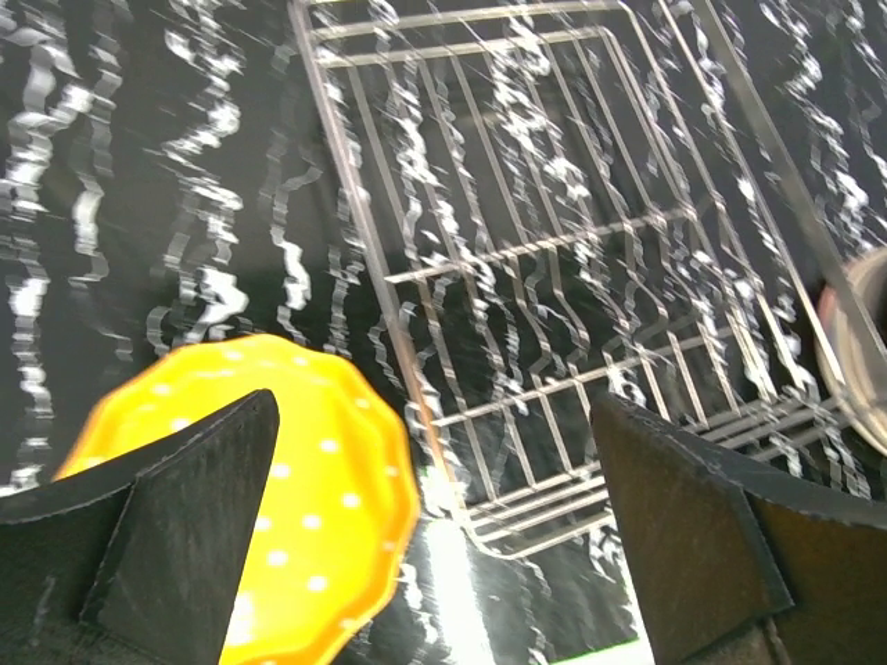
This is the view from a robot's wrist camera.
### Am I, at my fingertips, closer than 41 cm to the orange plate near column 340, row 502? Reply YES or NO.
YES

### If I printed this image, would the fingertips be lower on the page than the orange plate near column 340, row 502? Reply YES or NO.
NO

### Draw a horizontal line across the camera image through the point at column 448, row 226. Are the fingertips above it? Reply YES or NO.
NO

